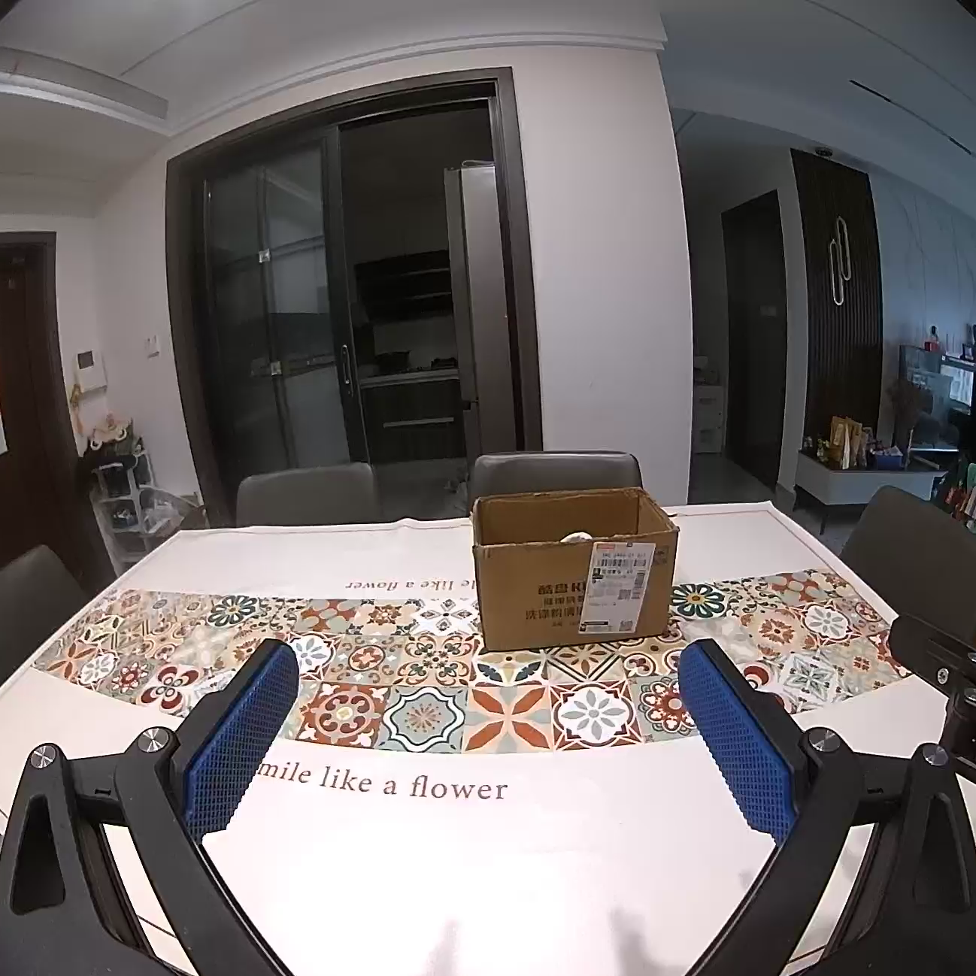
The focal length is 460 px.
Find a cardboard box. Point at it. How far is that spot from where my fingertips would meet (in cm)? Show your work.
Where the fingertips would meet: pixel (487, 632), depth ≈ 13.1 cm
Cardboard box: pixel (532, 578), depth ≈ 51.0 cm
Forward = object depth - fingertip depth = 51.0 - 13.1 = 37.9 cm
Right of the fingertips ≈ 5.0 cm
Down from the fingertips ≈ 3.9 cm
Total distance = sqrt(forward^2 + right^2 + down^2) = sqrt(37.9^2 + 5.0^2 + 3.9^2) = 38.4 cm
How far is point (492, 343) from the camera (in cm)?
172.6
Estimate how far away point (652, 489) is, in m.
1.748
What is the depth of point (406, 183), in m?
2.862
